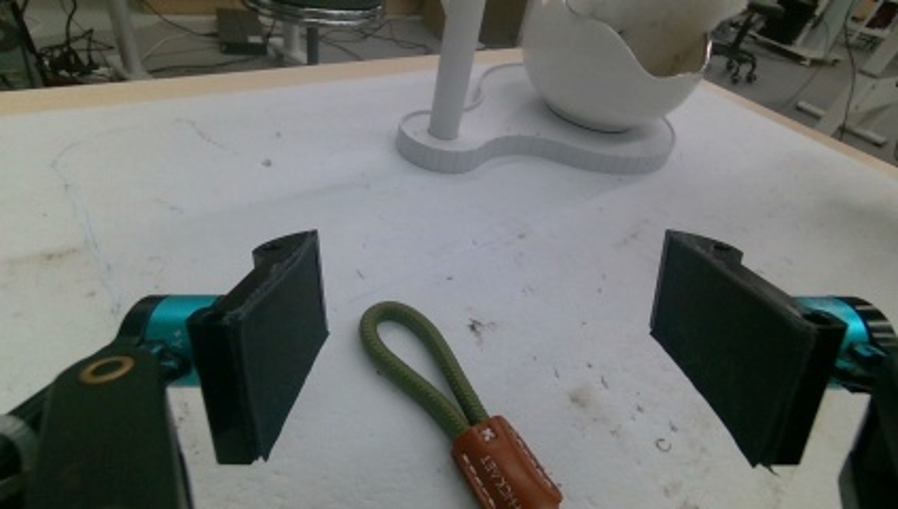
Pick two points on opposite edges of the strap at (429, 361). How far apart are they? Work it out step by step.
Physical span ≈ 2.4 cm
Opposite edges: (402, 389), (445, 345)
Apparent span = √((445 - 402)² + (389 - 345)²) = 62 px
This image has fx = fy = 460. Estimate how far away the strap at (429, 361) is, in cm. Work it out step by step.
Depth = focal length × physical span / apparent span = 460 × 2.4 / 62 = 17.8 cm
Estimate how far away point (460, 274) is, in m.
0.22
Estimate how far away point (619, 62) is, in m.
0.29
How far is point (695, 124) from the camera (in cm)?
44.9
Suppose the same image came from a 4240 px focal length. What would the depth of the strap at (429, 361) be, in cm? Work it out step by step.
Depth = focal length × physical span / apparent span = 4240 × 2.4 / 62 = 164.1 cm
